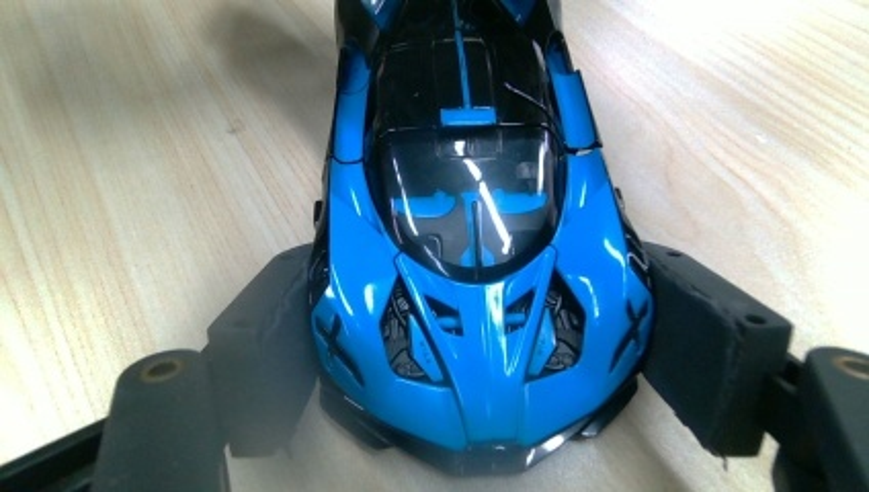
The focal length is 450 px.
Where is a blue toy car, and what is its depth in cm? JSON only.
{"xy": [484, 310], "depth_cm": 7.2}
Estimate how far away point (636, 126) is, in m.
0.137
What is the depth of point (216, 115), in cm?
14.4
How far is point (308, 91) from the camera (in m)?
0.149
